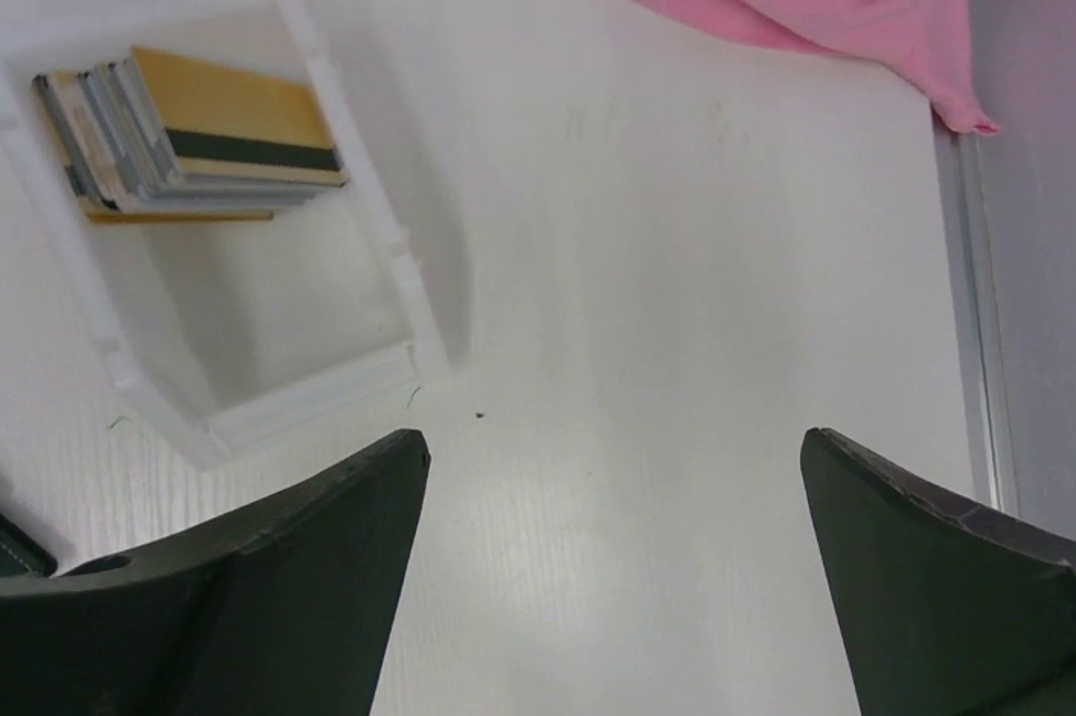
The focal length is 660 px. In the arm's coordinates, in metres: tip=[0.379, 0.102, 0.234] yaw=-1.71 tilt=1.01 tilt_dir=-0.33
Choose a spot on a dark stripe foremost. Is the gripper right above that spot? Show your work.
Dark stripe foremost: pixel (226, 128)
Going straight down, the gripper lands at: (499, 435)
Gap right in the picture ≈ -0.125 m
Gap up in the picture ≈ 0.130 m
Picture right, in the arm's axes = (cos(yaw), sin(yaw)) = (cos(-1.71), sin(-1.71)) = (-0.139, -0.990)
Picture up, in the arm's axes = (-sin(yaw), cos(yaw)) = (0.990, -0.139)
Move = gap right × picture right + gap up × picture up = -0.125 × (-0.139, -0.990) + 0.130 × (0.990, -0.139) = (0.146, 0.106) m
Target = tip + move = (0.379, 0.102) + (0.146, 0.106) = (0.525, 0.208) m
Distance to move = √(0.146² + 0.106²) = 0.180 m
Lined up (within 0.02 m)? 0.180 ≥ 0.02, so no
